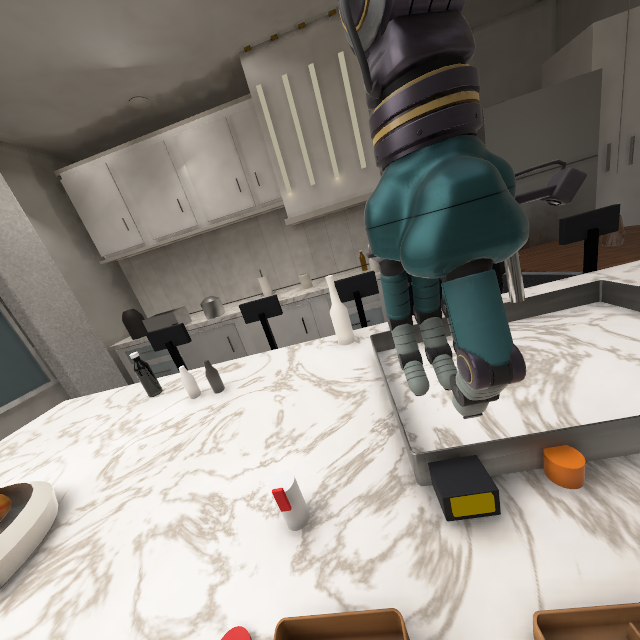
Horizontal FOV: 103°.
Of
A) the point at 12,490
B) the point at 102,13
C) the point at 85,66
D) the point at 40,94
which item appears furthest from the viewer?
the point at 40,94

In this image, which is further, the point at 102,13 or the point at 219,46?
the point at 219,46

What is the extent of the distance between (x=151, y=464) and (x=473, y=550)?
0.734 m

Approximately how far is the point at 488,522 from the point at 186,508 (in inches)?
21.21

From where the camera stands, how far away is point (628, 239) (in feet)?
5.990

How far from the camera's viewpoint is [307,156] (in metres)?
2.374

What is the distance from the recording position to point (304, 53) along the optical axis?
7.046 feet

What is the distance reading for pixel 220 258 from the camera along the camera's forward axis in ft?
9.928

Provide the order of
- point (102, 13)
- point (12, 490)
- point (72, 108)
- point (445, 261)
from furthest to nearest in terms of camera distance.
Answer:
point (72, 108) > point (102, 13) > point (12, 490) > point (445, 261)

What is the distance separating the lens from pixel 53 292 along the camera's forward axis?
90.15 inches

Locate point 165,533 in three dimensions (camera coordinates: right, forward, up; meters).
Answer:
(-0.289, 0.475, -0.400)

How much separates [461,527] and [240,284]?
3088mm

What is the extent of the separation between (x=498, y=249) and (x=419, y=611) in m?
0.404

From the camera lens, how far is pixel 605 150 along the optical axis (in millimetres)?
2222

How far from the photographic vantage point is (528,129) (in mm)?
2062

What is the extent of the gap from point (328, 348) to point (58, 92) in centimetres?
303.8

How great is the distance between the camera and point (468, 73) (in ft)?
0.567

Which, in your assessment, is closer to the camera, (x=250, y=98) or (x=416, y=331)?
(x=416, y=331)

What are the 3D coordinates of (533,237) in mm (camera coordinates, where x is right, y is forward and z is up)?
(1953, 2323, 755)

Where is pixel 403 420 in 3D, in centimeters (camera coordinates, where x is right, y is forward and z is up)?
(18.7, 56.9, -22.5)

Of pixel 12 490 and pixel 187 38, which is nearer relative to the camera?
pixel 12 490

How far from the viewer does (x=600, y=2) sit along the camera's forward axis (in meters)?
2.310

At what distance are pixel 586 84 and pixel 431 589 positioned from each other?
10.846 ft
